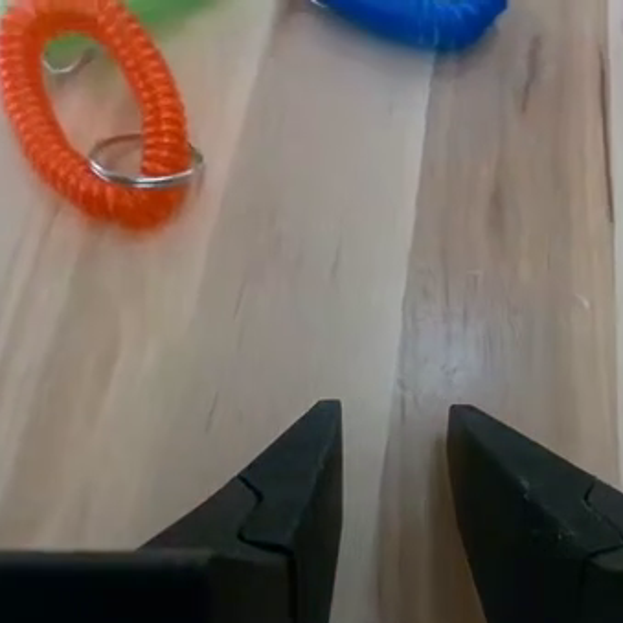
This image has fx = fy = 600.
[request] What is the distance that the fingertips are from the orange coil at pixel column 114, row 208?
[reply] 78 millimeters
